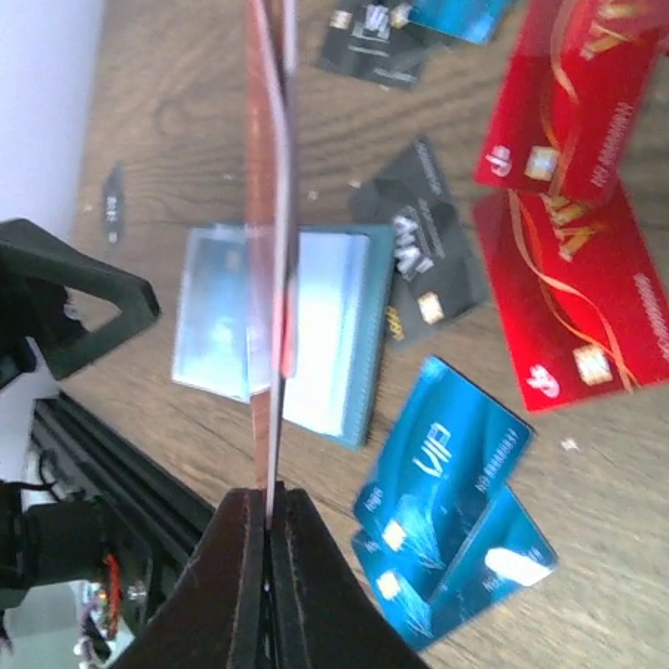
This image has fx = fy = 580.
Which is farther out, the red card @ x=591, y=327 or the bright blue VIP card @ x=456, y=445?
Answer: the bright blue VIP card
What gripper opening do I need for the red card @ x=591, y=327?
Answer: 5.1cm
I'm curious how wide the bright blue VIP card @ x=456, y=445 is.
Answer: 5.0cm
